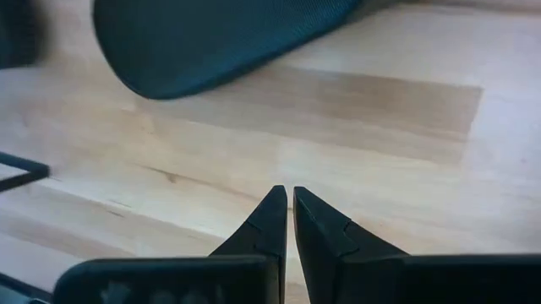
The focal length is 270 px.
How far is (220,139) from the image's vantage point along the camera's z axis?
195 millimetres

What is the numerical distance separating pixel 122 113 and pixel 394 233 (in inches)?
8.47

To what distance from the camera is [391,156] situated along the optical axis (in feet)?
0.539

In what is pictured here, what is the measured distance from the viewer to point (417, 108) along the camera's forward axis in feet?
0.503

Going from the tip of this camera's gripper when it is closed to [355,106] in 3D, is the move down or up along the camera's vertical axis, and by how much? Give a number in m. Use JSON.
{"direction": "up", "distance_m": 0.045}

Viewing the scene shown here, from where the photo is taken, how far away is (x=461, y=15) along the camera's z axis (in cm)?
13.6

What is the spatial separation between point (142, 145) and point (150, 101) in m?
0.037

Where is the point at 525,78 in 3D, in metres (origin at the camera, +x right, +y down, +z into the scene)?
(0.127, -0.036, 0.136)

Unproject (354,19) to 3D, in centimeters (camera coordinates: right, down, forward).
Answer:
(4.6, -7.2, 15.0)

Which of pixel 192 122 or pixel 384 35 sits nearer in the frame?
pixel 384 35

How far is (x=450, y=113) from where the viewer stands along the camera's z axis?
0.149 meters

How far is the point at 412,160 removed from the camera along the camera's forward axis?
16.1cm

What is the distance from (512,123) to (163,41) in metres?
0.190

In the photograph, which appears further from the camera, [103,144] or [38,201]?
[38,201]

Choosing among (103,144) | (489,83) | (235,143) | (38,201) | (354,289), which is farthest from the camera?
(38,201)

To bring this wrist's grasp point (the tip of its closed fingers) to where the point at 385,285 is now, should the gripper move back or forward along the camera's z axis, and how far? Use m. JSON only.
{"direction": "back", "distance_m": 0.067}

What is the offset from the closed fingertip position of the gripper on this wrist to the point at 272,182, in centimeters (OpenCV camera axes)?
(-0.9, 0.3, 8.3)

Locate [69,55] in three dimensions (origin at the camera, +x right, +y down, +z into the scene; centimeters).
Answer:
(-15.6, -7.5, 21.3)

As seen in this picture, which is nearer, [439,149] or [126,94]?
[439,149]

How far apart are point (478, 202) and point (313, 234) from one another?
0.133 m

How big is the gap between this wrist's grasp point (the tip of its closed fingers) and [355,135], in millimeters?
77

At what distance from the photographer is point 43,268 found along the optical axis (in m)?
0.305

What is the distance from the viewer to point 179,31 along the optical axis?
14.8cm

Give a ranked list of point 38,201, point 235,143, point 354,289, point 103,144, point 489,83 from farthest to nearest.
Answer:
point 38,201, point 103,144, point 235,143, point 489,83, point 354,289

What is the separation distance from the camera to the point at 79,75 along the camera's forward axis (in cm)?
21.6

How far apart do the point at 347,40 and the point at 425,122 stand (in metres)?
0.064

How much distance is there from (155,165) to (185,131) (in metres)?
0.042
